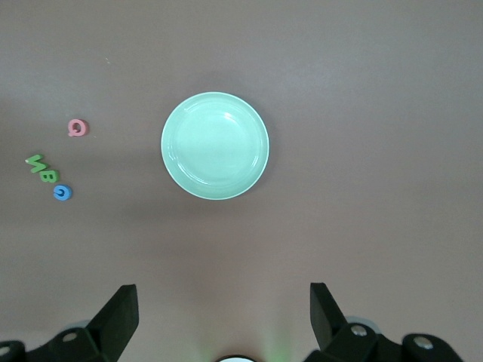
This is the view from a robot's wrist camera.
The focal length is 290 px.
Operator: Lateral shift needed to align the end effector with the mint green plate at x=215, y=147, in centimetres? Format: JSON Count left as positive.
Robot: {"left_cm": 4}
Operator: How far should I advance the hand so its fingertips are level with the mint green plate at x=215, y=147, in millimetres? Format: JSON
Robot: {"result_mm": 406}
